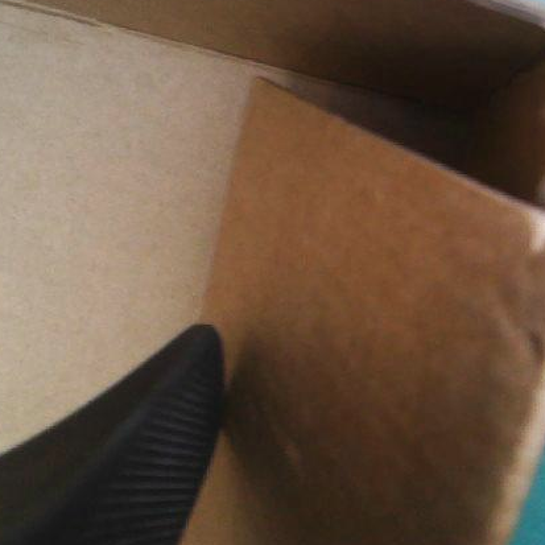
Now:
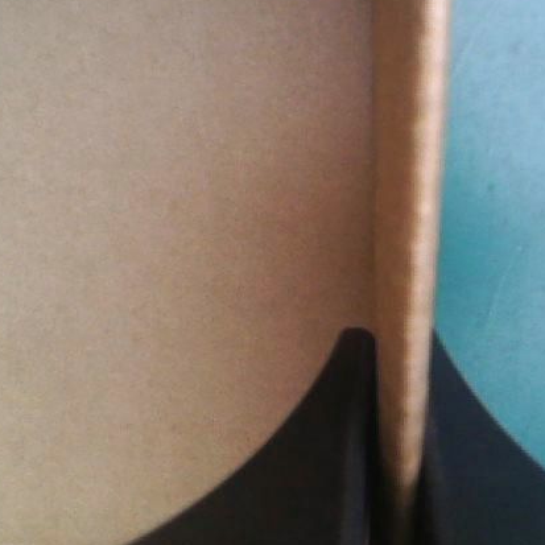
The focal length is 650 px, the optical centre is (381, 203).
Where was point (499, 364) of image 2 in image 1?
out of view
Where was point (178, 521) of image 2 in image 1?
on the gripper
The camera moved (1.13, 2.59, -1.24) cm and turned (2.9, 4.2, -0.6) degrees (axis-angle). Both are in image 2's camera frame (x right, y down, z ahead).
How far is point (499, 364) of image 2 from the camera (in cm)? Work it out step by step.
Match in image 1: out of view, so can't triangulate
Estimated depth ≈ 18.6 cm
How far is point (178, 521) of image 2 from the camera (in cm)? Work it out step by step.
Match in image 1: it moves with the camera, so can't triangulate
Estimated depth ≈ 6.3 cm
